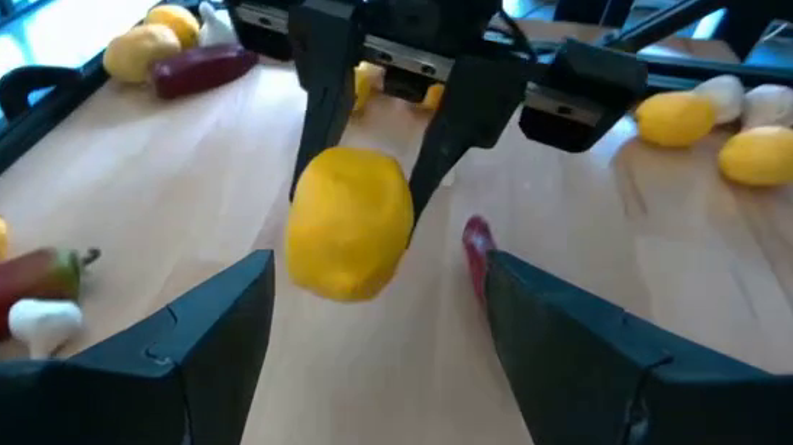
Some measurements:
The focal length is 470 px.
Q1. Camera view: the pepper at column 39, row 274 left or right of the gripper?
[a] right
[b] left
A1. b

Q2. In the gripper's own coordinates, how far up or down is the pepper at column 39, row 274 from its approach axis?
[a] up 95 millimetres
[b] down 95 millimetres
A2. b

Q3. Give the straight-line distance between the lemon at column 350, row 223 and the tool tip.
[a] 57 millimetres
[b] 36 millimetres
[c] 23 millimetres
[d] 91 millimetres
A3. a

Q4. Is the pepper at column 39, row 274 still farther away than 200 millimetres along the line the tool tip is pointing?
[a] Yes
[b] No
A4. b

